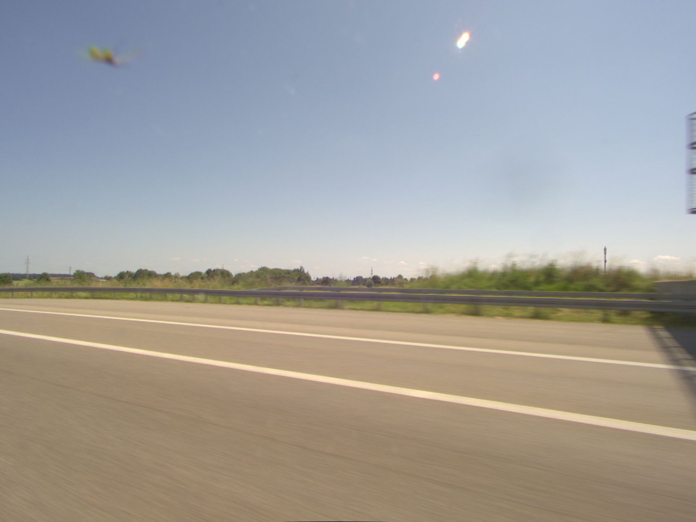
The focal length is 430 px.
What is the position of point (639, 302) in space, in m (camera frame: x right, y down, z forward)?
(10.24, 1.40, 15.36)

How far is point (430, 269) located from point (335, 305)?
493 centimetres

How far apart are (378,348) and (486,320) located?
6.81m

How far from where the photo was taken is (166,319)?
1392 centimetres

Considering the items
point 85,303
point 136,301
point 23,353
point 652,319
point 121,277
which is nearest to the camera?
point 23,353

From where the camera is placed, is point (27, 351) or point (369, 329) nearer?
point (27, 351)

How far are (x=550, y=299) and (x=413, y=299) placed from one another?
17.1ft

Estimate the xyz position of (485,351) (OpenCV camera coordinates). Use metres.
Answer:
(2.71, 1.71, 8.49)

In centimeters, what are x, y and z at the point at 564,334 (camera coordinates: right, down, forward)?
(548, 179, 1099)

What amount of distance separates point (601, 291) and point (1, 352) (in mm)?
18219

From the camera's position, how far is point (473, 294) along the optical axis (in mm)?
15787

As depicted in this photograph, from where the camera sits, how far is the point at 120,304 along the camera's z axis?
20.6m

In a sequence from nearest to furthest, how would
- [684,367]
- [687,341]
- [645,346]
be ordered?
[684,367], [645,346], [687,341]

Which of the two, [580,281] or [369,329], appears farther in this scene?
[580,281]

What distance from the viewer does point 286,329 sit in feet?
38.5

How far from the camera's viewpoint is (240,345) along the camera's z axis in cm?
904

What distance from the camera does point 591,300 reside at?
16023 mm

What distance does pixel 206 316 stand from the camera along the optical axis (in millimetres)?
14973

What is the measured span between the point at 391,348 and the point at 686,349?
6.01 meters

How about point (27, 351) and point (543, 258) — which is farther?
point (543, 258)

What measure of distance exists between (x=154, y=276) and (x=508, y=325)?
24692mm

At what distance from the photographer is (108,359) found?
735 cm

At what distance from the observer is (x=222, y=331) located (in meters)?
11.2
